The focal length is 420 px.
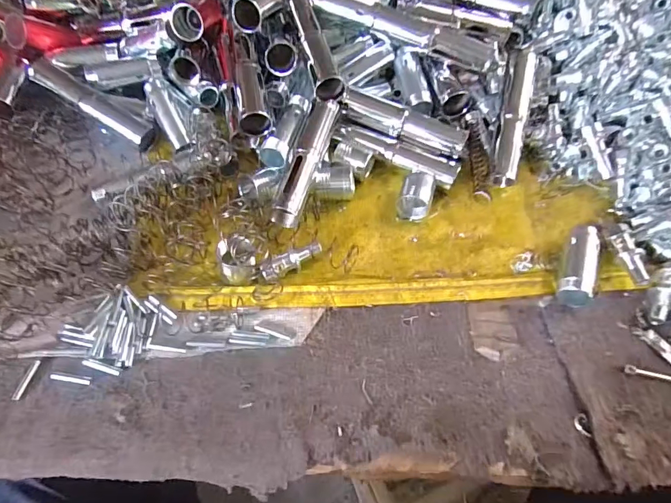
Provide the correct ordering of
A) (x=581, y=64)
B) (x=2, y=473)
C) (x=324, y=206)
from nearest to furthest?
(x=2, y=473), (x=324, y=206), (x=581, y=64)

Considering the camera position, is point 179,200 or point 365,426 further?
point 179,200

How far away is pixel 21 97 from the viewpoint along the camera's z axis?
390mm

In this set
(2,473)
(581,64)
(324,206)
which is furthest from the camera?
(581,64)

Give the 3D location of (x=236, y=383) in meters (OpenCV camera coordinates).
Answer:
(-0.070, 0.094, 0.295)

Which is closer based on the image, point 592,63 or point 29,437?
point 29,437

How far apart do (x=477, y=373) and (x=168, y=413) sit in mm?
220

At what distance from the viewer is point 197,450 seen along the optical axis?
272mm

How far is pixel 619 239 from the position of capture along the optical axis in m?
0.360

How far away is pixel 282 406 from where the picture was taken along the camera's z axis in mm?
288

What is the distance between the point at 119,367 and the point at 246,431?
0.103m

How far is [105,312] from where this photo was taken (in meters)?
0.311

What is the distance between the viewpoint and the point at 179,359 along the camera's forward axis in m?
0.302

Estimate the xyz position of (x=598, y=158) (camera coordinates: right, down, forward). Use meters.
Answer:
(0.241, -0.085, 0.397)

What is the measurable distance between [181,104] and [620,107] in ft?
1.389

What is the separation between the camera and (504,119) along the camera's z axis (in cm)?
39.9

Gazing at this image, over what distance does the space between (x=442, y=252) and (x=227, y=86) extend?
25.5 cm

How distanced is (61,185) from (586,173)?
48.5 centimetres

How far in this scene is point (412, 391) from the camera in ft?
0.990

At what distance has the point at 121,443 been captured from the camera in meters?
0.272

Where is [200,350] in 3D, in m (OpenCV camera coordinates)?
(-0.100, 0.073, 0.306)

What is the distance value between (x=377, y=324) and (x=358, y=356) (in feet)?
0.099

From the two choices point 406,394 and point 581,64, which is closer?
point 406,394
